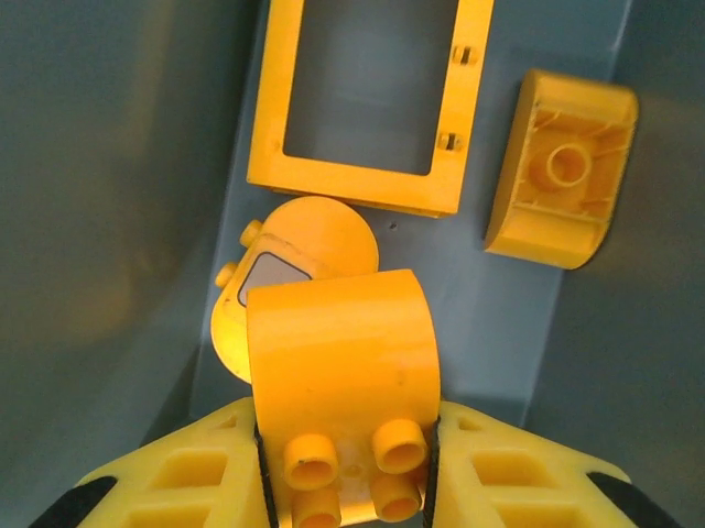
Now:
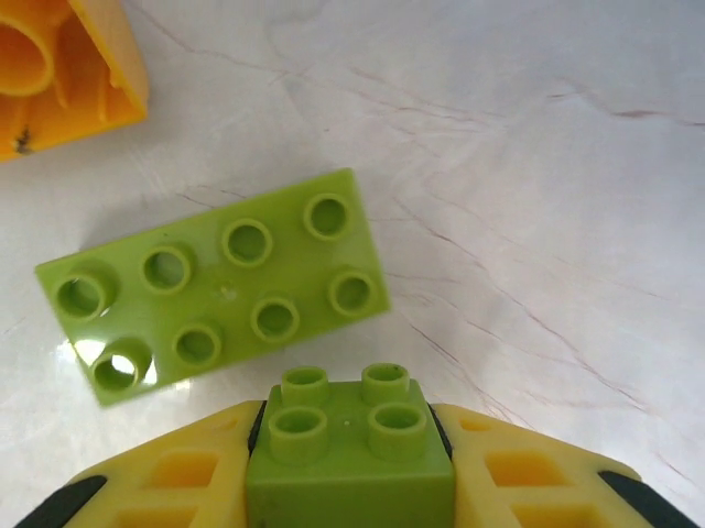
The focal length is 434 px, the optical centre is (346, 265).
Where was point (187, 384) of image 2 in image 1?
out of view
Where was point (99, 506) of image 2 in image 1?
on the gripper
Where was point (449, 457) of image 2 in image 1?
on the gripper
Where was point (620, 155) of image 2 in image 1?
out of view
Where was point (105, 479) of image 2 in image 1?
on the gripper
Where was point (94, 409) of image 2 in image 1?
out of view
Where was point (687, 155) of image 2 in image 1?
out of view
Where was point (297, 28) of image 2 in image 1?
out of view
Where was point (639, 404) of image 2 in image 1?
out of view
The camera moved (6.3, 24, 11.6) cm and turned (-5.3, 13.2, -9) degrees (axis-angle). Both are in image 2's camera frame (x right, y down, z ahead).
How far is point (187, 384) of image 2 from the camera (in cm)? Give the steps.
Match in image 1: out of view, so can't triangulate
Depth ≈ 10.8 cm
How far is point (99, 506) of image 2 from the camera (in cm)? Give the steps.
Match in image 1: it moves with the camera, so can't triangulate
Depth ≈ 5.5 cm
